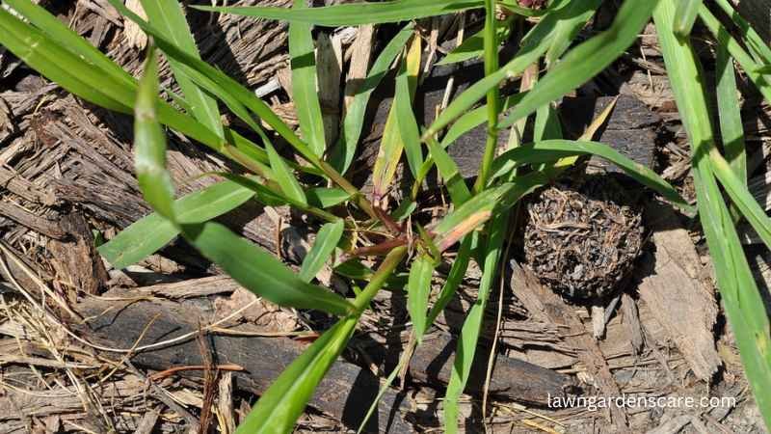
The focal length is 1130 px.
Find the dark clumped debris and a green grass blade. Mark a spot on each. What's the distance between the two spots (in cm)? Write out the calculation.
Dark clumped debris: pixel (583, 236), depth ≈ 39.6 cm
Green grass blade: pixel (585, 149), depth ≈ 37.1 cm
Difference in the image plane ≈ 2.9 cm
Depth difference = 39.6 − 37.1 = 2.5 cm
Total distance = √(difference in the image plane² + depth difference²) = √(2.9² + 2.5²) = 3.8 cm
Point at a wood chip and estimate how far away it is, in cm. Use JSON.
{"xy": [680, 291], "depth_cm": 41.3}
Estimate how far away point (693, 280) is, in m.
0.413
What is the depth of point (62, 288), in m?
0.438
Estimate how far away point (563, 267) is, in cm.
40.0
